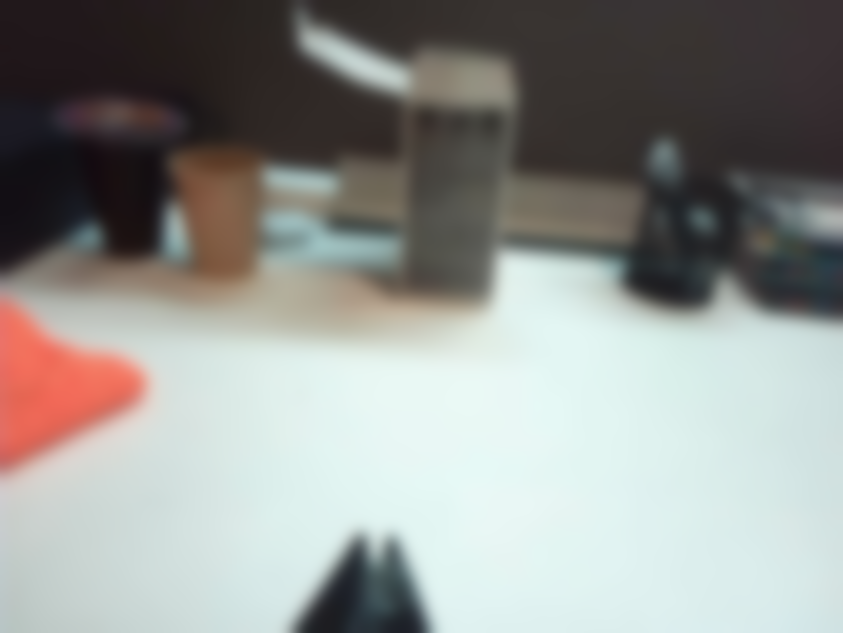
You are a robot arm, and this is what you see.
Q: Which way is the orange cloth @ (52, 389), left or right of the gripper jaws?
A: The orange cloth @ (52, 389) is positioned to the gripper's left.
